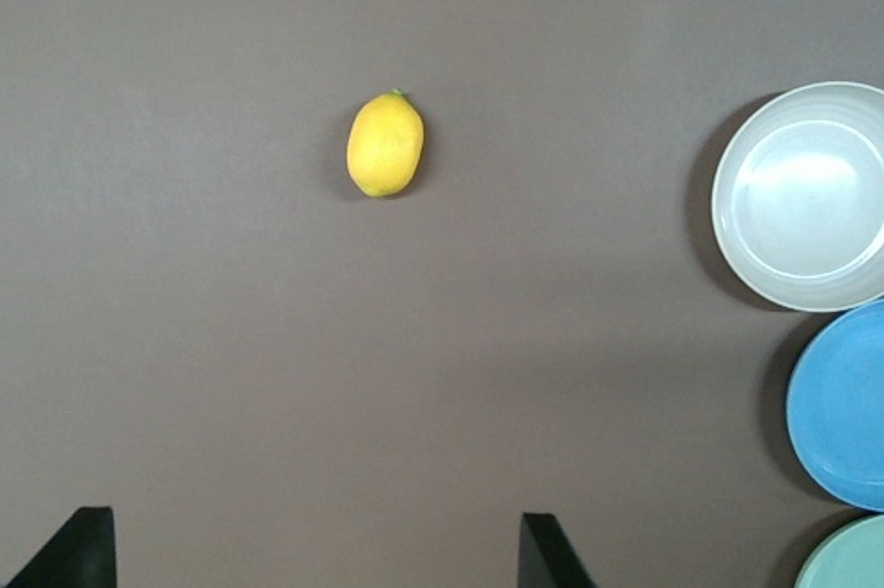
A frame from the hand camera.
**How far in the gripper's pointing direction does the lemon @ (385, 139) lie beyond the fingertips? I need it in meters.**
The approach depth from the fingertips to the lemon @ (385, 139) is about 0.413 m.

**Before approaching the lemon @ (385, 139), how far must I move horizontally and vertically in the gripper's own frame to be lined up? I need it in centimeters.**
The alignment correction needed for the lemon @ (385, 139) in the end effector's frame is 2.9 cm right and 14.8 cm up.

